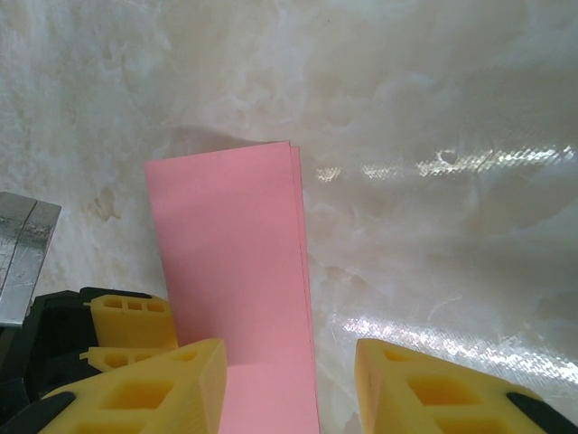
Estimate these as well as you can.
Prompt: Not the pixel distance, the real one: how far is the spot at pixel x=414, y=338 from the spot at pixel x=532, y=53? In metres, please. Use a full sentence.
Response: The spot at pixel x=414, y=338 and the spot at pixel x=532, y=53 are 0.094 m apart.

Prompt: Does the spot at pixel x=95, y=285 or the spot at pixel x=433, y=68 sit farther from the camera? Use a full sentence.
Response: Comparing the spot at pixel x=95, y=285 with the spot at pixel x=433, y=68, the object at greater depth is the spot at pixel x=95, y=285.

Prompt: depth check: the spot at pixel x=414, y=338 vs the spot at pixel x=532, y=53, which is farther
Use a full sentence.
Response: Of the spot at pixel x=414, y=338 and the spot at pixel x=532, y=53, the more distant from the viewpoint is the spot at pixel x=414, y=338.

